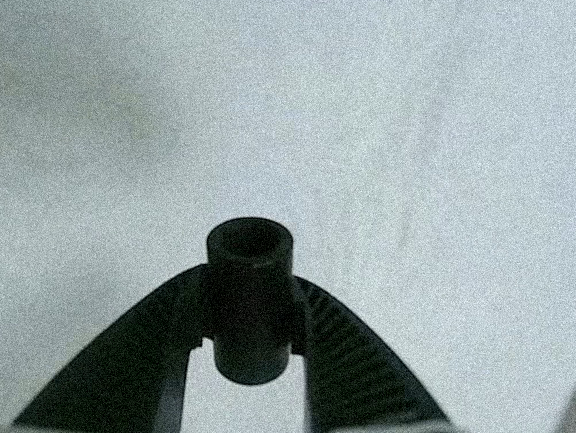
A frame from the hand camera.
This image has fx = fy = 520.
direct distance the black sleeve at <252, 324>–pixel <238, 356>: 12 mm.
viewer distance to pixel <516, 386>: 216 mm.
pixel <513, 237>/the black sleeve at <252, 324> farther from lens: Pixel <513, 237>.
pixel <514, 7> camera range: 189 mm.
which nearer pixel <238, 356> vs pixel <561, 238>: Pixel <238, 356>.
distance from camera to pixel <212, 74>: 180 mm.
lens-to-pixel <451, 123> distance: 194 mm.
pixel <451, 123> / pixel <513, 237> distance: 51 mm.
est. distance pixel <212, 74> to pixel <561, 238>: 148 mm.
